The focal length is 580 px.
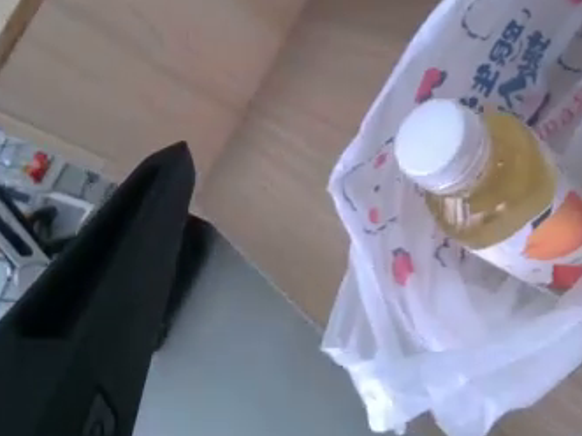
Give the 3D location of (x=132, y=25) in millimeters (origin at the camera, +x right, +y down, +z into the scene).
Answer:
(-160, -198, 604)

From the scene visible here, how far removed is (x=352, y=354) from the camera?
323mm

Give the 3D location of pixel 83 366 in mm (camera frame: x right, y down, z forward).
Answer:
(-27, 20, 82)

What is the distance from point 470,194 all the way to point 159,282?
0.193m

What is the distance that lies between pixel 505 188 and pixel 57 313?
0.734 feet

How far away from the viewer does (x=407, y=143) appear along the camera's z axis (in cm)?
26.6

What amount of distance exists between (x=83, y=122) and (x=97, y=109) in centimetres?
1.9

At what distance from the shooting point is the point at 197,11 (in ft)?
2.038

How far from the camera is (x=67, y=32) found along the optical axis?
1.915ft

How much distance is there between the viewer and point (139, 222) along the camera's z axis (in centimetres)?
10.1

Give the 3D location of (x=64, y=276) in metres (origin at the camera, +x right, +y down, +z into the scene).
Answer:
(-0.032, 0.008, 0.089)

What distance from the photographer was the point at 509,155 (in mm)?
261

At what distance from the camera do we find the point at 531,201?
0.865 feet

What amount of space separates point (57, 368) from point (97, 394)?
10 mm

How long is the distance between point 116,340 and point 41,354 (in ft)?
0.047

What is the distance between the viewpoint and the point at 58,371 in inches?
3.03

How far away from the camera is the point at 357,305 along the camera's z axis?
348 mm
